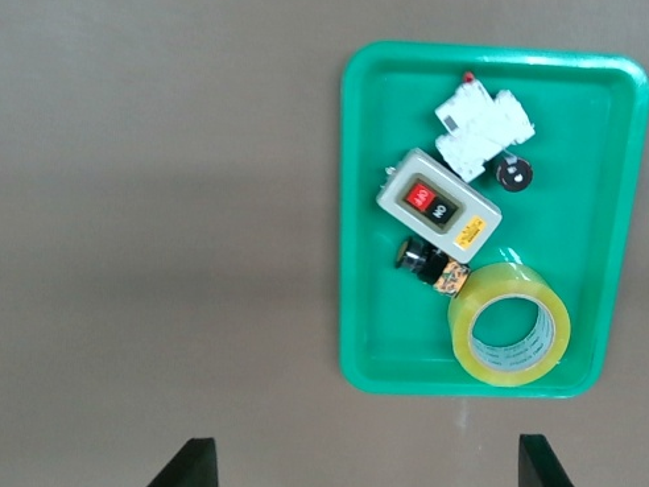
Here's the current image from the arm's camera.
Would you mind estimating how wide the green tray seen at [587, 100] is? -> ~26.4 cm
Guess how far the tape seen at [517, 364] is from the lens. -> ~50.0 cm
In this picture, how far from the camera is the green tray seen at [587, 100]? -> ~45.8 cm
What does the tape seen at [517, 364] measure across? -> ~11.8 cm
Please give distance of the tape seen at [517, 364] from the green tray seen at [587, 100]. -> ~25.5 cm
